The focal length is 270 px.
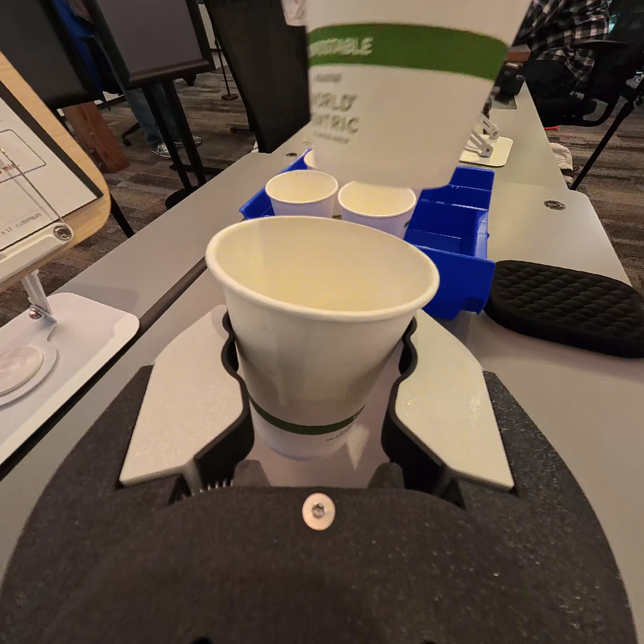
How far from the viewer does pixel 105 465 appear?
60 millimetres

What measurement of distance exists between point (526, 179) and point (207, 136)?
3.309 metres

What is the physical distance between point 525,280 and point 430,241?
14.7 centimetres

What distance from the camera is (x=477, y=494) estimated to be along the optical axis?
5.6cm

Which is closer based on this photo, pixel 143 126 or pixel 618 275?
pixel 618 275

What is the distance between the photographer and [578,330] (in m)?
0.299

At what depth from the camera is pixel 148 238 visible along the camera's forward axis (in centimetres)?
46.6

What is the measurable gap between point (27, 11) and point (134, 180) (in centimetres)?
198.3

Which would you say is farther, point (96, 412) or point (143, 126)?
point (143, 126)

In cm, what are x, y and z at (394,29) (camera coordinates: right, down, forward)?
(2.0, -7.9, 7.3)

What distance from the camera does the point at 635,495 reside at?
21.9 centimetres

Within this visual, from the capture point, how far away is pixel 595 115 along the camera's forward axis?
1.744 m

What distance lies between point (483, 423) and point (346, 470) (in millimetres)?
193

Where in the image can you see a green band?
(303, 427)

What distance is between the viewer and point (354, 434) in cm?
25.2

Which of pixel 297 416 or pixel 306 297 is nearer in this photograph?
pixel 297 416

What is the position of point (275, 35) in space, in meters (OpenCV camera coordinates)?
(-0.175, -1.073, 1.011)

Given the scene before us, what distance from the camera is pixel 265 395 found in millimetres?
116

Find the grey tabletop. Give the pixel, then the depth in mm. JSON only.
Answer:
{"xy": [557, 418], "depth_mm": 259}

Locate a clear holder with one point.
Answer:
[31,195]

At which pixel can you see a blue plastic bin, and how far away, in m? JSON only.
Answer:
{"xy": [453, 258], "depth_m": 0.262}
